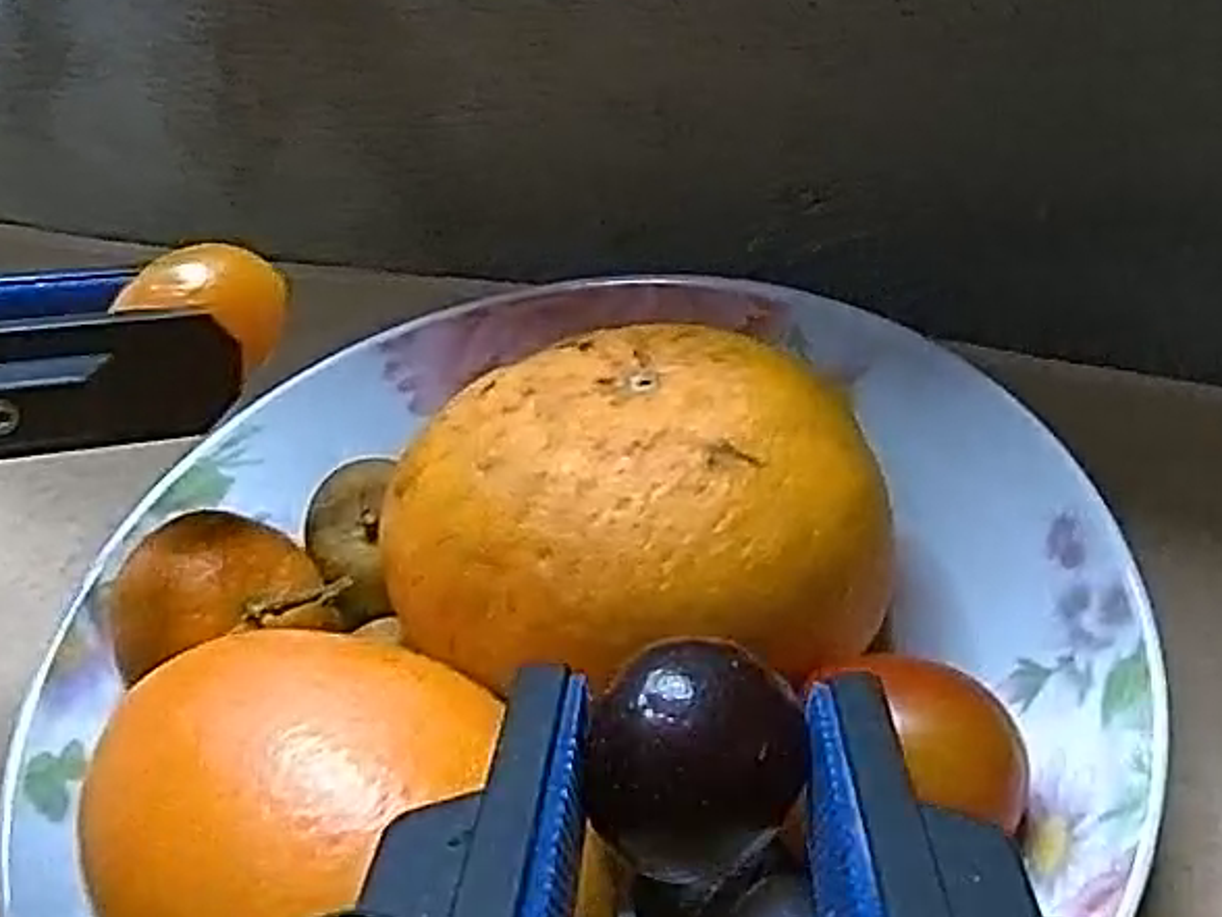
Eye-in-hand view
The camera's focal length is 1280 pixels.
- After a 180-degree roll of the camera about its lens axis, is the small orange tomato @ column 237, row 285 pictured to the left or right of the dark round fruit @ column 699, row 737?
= right
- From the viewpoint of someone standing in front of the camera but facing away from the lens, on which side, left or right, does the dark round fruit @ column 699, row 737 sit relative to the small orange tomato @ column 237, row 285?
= right
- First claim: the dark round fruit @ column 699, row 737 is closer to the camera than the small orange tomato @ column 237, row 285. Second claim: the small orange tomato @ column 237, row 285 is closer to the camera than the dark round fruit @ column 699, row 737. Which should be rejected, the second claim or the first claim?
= the second claim
